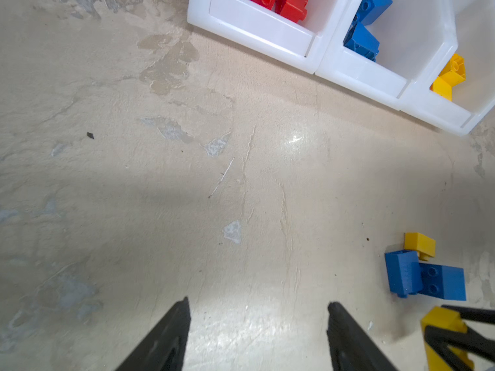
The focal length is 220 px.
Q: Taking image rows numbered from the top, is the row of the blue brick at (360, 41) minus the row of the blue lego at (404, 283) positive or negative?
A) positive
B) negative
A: B
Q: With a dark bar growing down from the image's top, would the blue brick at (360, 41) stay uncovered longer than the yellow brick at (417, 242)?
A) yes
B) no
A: B
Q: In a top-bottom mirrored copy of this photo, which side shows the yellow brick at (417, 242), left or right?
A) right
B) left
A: A
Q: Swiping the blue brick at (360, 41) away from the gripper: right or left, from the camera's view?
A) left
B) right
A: B
